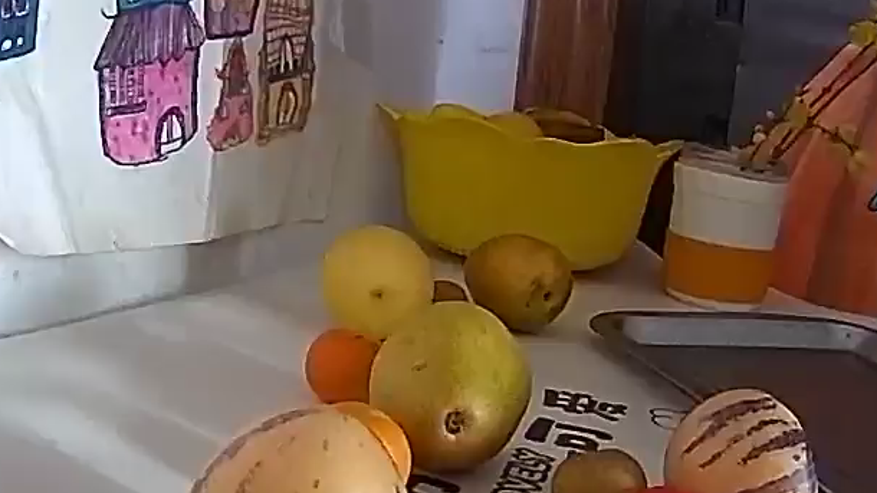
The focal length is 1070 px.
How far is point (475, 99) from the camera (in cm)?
84.2
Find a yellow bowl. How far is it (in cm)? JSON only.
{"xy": [519, 180], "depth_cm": 65.2}
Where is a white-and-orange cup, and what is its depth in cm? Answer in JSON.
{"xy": [723, 230], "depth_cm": 65.8}
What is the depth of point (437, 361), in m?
0.328
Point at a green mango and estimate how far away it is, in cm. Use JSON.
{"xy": [450, 384], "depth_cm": 32.2}
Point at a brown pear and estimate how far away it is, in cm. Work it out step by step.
Pixel: (519, 283)
Edge pixels: (480, 246), (563, 313)
Apparent size = sqrt((563 - 480)^2 + (313 - 246)^2) = 107 px
Real size: about 5.5 cm
Distance = focal length * real size / apparent size = 1070 * 5.5 / 107 = 55.0 cm
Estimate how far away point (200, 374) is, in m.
0.404
